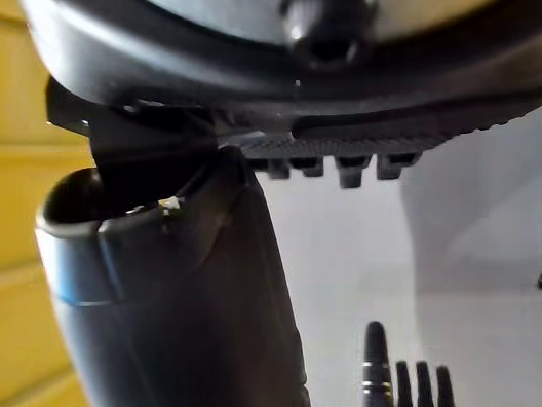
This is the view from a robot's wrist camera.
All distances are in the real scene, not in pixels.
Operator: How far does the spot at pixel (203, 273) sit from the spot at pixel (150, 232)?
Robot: 0.013 meters
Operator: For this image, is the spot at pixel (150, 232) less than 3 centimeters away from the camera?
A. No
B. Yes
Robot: A. No
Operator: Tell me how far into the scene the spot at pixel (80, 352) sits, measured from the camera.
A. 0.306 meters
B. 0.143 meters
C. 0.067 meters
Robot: C. 0.067 meters
